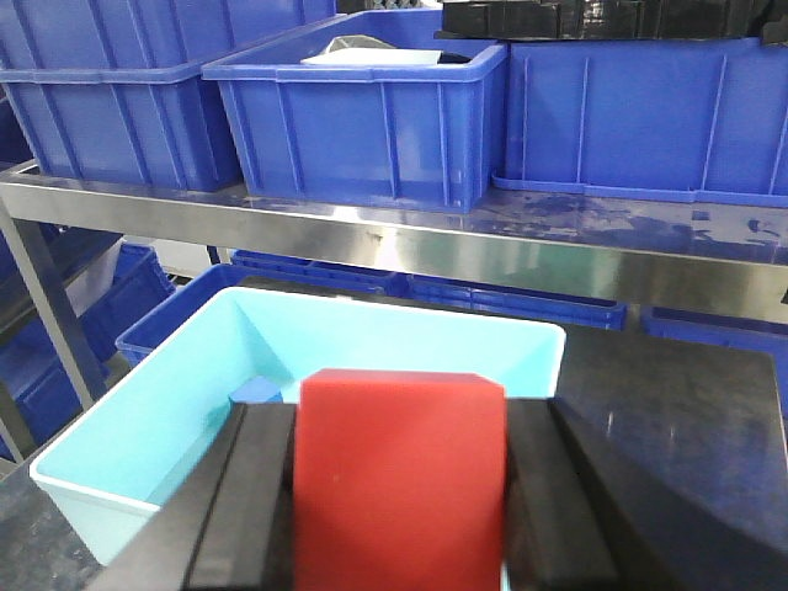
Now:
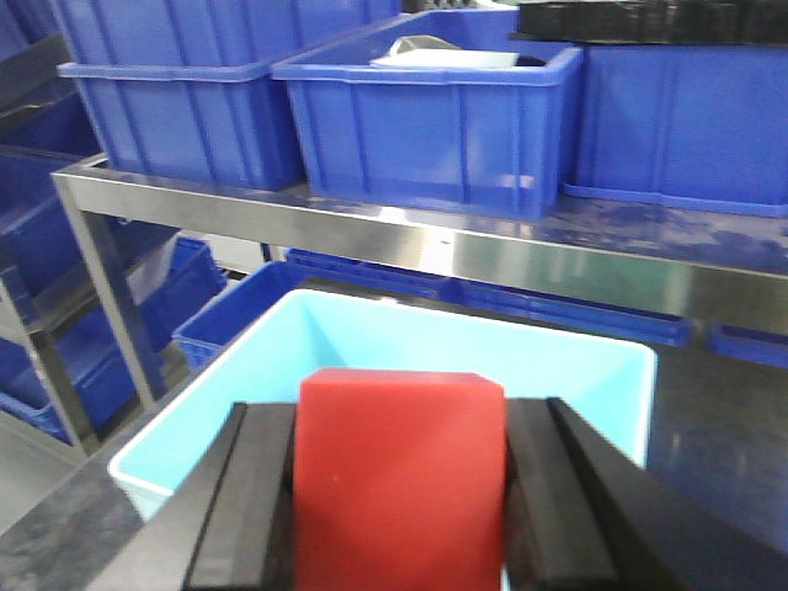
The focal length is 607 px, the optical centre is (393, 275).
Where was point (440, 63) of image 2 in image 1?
[366, 61]
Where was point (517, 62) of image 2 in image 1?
[440, 59]
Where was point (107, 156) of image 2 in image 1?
[38, 163]
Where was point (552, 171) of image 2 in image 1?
[479, 165]
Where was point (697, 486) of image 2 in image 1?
hidden
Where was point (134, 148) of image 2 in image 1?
[66, 153]
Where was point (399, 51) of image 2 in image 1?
[331, 50]
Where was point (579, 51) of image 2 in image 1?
[500, 48]
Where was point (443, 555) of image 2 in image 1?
moved
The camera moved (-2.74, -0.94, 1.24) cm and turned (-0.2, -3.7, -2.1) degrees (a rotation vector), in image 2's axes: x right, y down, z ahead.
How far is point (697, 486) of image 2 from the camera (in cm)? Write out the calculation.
Same point in image 1: hidden, so can't triangulate
Depth ≈ 46.8 cm
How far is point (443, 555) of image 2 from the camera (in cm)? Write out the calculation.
Same point in image 1: it moved, so can't triangulate
Depth ≈ 10.0 cm
